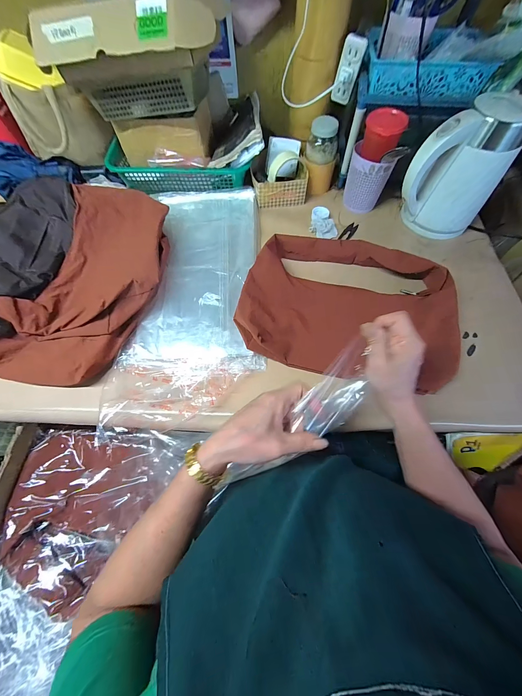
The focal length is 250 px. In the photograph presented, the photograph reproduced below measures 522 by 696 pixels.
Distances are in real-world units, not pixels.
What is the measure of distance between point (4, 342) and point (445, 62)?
94.3 centimetres

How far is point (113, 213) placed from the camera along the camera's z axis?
21.64 inches

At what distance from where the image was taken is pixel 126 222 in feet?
1.816

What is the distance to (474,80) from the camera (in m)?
0.489

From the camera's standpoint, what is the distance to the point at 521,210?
69.8 cm

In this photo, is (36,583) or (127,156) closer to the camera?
(36,583)

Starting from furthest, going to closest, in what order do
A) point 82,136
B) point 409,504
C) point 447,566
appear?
1. point 82,136
2. point 409,504
3. point 447,566

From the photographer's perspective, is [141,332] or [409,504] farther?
[141,332]

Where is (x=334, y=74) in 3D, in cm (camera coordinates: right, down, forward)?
(15.8, -58.6, 54.4)

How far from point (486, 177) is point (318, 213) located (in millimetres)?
318

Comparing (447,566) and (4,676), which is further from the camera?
(4,676)

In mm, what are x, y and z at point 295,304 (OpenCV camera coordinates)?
(68, -84, 493)

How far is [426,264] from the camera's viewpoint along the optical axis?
0.495m

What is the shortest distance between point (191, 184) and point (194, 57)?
0.225m

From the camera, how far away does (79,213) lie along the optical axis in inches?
21.04

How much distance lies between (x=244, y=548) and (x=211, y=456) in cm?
8.5

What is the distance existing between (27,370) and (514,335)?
885 millimetres

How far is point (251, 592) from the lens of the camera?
0.604ft

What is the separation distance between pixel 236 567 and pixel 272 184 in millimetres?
690

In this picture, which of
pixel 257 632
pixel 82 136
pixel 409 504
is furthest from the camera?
pixel 82 136

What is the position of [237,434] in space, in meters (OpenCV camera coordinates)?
(-0.025, 0.090, 0.266)

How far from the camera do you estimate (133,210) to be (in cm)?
55.2

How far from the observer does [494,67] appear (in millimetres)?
467
